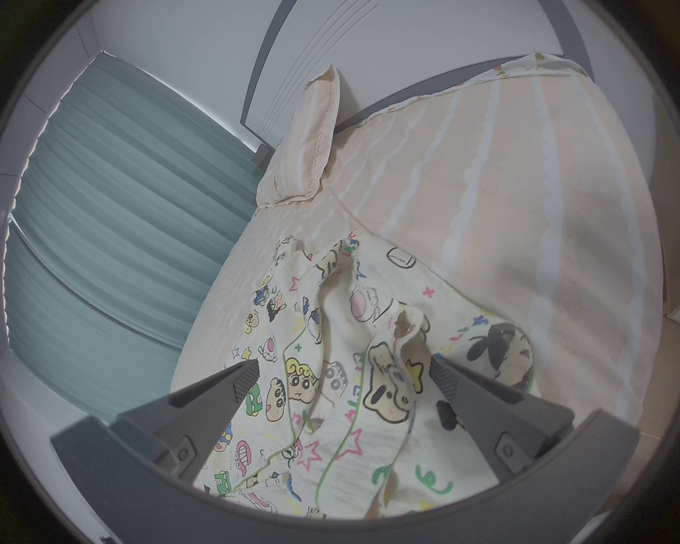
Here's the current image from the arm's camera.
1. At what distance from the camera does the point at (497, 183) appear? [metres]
0.128 m
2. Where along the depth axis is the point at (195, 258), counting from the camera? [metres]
1.203 m
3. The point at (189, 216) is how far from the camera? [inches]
43.9 in
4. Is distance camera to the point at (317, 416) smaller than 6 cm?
nope
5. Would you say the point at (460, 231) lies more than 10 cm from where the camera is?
yep
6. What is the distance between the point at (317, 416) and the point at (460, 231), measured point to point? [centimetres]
20.7 cm
